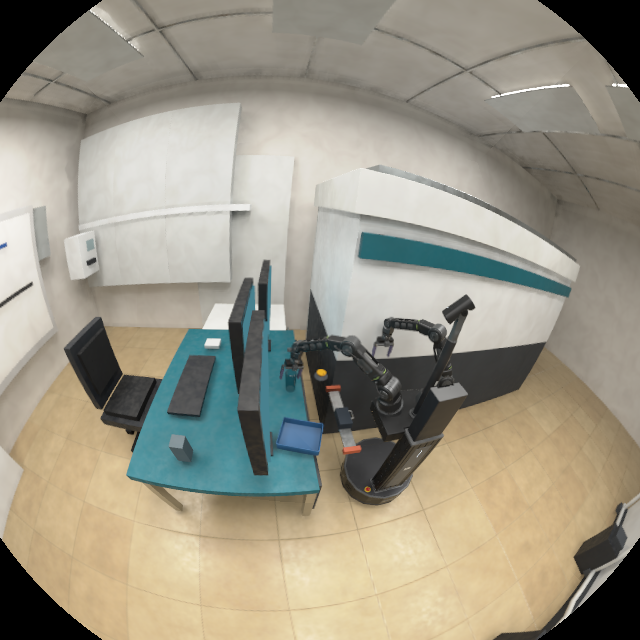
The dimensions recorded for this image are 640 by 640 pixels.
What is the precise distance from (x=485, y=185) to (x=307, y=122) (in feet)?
10.714

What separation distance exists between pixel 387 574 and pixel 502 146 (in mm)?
5887

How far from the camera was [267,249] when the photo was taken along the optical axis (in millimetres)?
3020

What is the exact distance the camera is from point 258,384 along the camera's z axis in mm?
666

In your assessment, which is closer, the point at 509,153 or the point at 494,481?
the point at 494,481

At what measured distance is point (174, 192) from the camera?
2.214 meters

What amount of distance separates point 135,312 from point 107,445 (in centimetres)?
243.2

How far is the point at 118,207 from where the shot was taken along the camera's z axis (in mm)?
2066

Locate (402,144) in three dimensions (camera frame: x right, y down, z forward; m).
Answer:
(1.205, -2.564, 2.582)

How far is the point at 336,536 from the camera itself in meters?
1.207

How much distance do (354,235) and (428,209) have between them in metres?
0.481

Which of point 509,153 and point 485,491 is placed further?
point 509,153

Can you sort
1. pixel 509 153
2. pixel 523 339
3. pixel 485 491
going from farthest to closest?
pixel 509 153 > pixel 523 339 > pixel 485 491

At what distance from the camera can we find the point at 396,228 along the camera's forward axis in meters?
1.249

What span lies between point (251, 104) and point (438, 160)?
9.418ft

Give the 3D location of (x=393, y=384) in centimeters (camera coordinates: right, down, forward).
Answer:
(37.8, 33.2, 112.8)

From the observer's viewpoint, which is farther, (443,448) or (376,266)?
(443,448)

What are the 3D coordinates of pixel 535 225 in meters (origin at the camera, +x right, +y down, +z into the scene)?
(5.130, -2.250, 3.524)

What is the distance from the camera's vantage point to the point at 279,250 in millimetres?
3057

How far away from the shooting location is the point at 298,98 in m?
2.086

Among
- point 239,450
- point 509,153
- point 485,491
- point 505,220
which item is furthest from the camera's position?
point 509,153

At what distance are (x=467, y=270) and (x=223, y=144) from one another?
9.470 ft

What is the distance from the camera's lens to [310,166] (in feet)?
8.608
